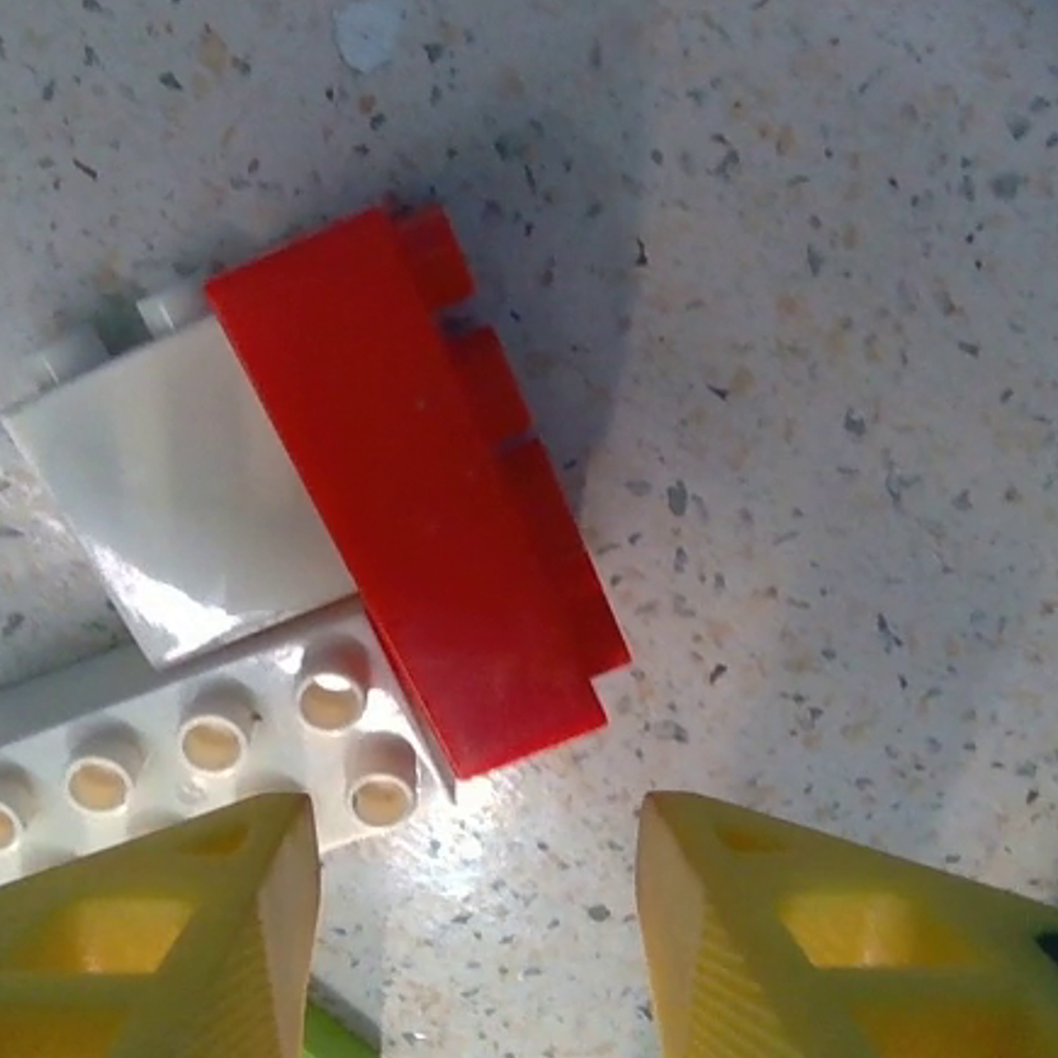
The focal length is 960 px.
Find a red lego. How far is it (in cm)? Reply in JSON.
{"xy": [402, 421], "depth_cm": 9.9}
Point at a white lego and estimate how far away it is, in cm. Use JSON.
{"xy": [154, 446], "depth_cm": 11.3}
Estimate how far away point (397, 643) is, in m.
0.106
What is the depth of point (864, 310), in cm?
12.7
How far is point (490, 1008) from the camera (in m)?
0.165
